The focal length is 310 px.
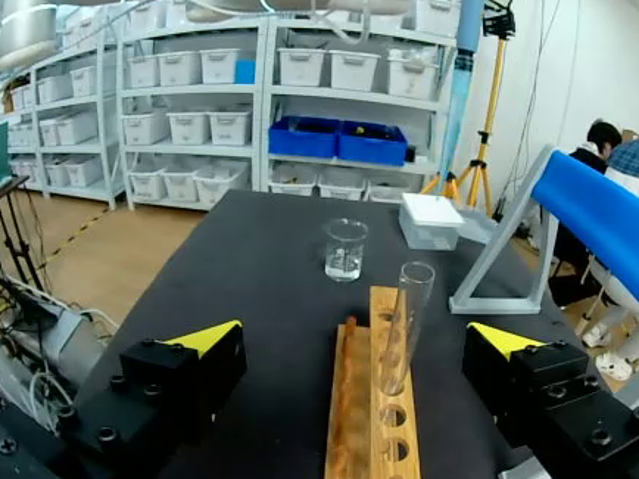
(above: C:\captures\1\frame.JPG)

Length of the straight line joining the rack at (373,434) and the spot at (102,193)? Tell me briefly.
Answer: 288.7 cm or so.
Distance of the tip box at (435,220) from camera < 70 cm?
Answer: yep
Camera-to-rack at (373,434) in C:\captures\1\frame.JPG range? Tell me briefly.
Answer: Roughly 19.7 cm from the viewpoint.
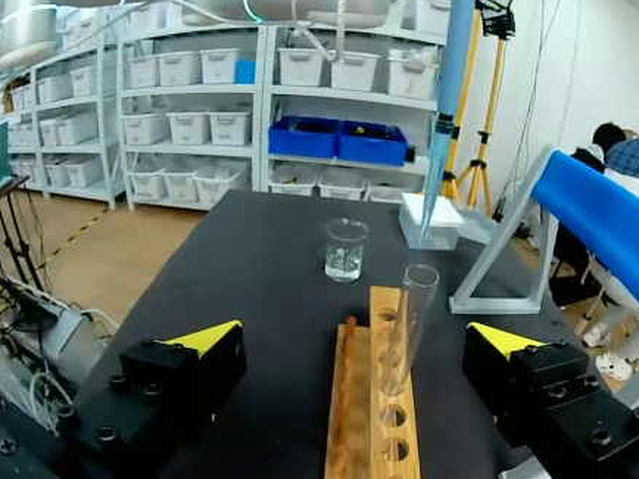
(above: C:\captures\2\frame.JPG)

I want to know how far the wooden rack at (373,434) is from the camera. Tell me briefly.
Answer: I'd say 19.8 cm.
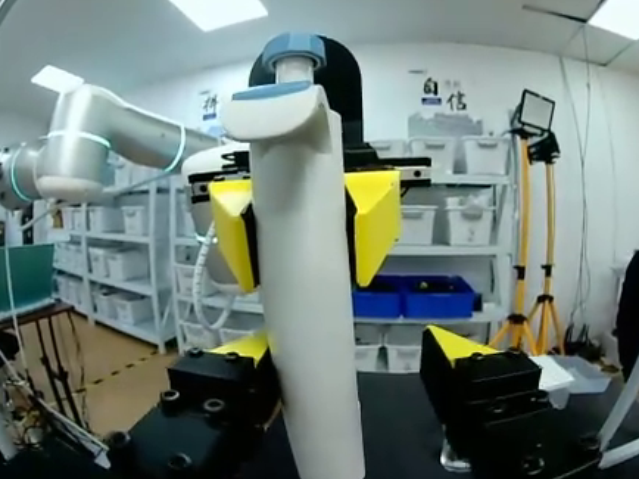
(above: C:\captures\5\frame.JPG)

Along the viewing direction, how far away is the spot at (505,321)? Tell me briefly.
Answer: That's 159.3 cm.
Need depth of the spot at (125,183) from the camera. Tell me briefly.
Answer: Roughly 236.1 cm.
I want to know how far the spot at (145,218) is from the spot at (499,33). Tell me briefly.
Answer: Looks like 326.4 cm.
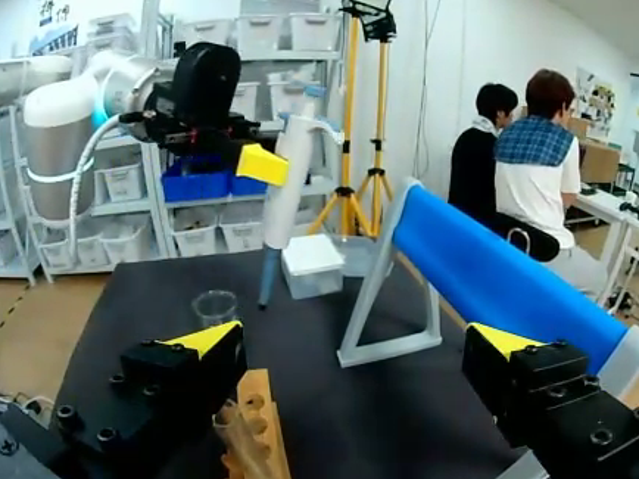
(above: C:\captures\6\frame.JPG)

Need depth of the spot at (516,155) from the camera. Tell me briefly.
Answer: The depth is 97.0 cm.
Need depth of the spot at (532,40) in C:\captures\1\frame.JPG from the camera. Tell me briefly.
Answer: 167.8 cm or so.
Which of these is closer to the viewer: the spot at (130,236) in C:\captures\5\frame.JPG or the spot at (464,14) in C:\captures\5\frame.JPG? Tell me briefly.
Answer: That would be the spot at (464,14) in C:\captures\5\frame.JPG.
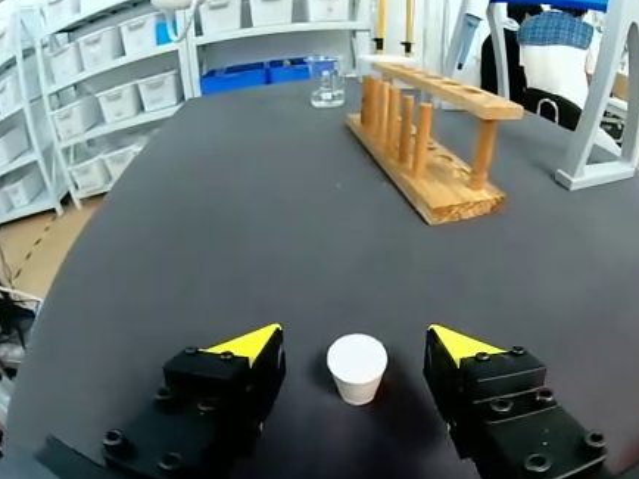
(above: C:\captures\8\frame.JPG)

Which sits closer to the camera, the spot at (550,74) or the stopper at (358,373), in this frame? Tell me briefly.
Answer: The stopper at (358,373) is closer.
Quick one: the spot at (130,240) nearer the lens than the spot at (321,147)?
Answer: yep
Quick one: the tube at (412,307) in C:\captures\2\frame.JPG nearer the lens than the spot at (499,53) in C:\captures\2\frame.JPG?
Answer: yep
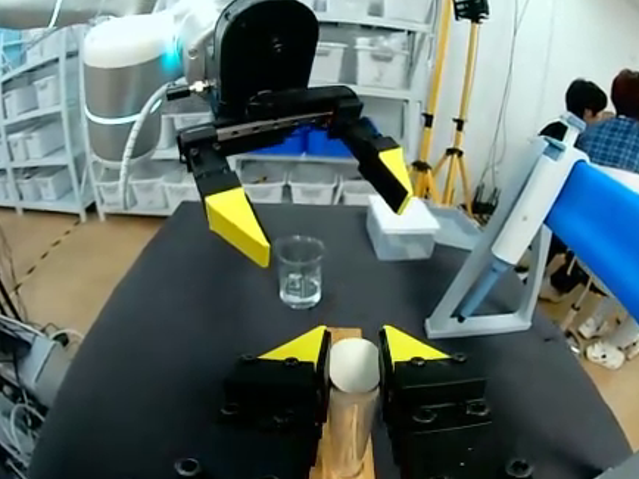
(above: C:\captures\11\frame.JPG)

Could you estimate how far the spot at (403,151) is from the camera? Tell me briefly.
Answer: About 205.4 cm.
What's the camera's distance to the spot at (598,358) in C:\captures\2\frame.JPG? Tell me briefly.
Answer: Close to 103.0 cm.
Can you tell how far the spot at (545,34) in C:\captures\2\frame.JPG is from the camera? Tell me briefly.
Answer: It's 161.2 cm away.
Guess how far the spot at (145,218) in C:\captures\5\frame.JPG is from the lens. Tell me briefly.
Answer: I'd estimate 228.0 cm.
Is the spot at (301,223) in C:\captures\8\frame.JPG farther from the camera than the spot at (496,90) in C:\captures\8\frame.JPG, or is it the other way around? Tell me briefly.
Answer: The spot at (496,90) in C:\captures\8\frame.JPG is deeper.
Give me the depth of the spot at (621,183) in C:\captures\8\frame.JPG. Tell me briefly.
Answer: Approximately 23.3 cm.
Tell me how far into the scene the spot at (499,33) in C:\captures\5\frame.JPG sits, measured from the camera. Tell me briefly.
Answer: About 176.9 cm.
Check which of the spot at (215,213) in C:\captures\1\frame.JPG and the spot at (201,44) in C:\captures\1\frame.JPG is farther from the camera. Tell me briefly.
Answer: The spot at (201,44) in C:\captures\1\frame.JPG, I'd say.
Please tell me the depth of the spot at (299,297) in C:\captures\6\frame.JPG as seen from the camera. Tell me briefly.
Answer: Somewhere near 58.2 cm.
